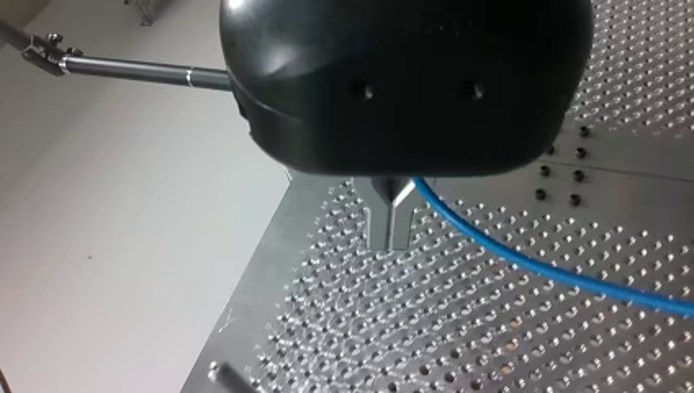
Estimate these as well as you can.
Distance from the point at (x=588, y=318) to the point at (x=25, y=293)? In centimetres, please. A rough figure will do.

152 cm

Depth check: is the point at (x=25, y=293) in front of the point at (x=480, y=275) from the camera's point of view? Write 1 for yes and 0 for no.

0

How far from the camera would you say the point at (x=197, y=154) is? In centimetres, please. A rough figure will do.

165 cm

